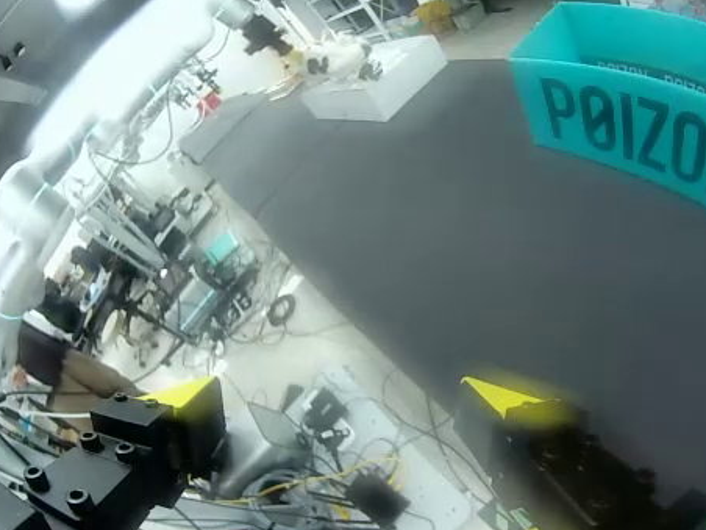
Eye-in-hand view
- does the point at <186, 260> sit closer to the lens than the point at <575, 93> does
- No
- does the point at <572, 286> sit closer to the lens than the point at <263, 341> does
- Yes
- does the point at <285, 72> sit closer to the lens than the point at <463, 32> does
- No
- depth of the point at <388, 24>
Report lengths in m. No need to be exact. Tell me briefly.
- Approximately 2.7 meters.
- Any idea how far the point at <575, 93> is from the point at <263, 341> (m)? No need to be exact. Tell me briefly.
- ~1.8 meters
